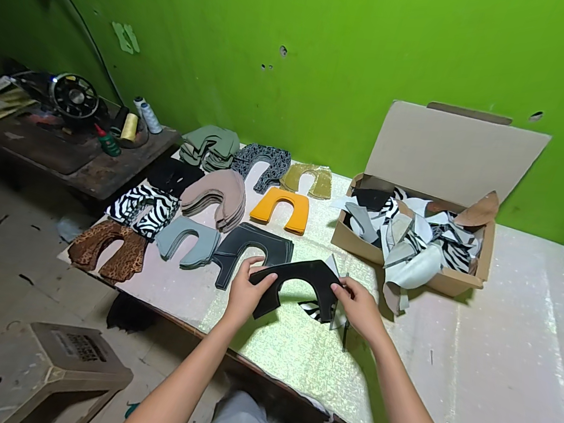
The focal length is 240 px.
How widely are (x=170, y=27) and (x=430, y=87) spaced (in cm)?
71.4

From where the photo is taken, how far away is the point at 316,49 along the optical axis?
1.820ft

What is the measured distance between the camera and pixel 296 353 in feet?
1.640

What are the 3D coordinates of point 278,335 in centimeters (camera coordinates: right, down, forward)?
(-0.7, 27.3, 51.9)

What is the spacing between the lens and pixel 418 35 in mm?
462

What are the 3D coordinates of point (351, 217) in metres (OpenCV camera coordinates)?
(0.170, 0.015, 0.584)

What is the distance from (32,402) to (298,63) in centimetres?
124.5

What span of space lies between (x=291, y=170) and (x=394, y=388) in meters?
0.610

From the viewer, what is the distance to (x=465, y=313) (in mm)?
538

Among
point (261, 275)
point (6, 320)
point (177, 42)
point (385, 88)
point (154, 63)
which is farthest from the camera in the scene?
point (6, 320)

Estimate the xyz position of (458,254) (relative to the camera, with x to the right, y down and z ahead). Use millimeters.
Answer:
(420, 102, 565)

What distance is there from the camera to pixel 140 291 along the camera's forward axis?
576 mm

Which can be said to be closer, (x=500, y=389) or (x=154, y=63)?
(x=500, y=389)

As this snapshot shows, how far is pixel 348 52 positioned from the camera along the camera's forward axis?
1.758 ft

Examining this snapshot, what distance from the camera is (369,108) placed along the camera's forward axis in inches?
23.70

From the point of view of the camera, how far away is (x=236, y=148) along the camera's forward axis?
0.810 meters

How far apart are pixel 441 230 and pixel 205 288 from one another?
23.16 inches

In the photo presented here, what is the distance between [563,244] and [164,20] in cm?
124.6

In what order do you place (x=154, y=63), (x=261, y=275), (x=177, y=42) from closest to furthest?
(x=261, y=275) → (x=177, y=42) → (x=154, y=63)

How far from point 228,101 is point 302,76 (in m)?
0.282

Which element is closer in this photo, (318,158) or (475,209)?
(475,209)

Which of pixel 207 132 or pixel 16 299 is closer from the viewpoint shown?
pixel 207 132

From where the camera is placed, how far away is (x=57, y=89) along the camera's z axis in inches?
28.19
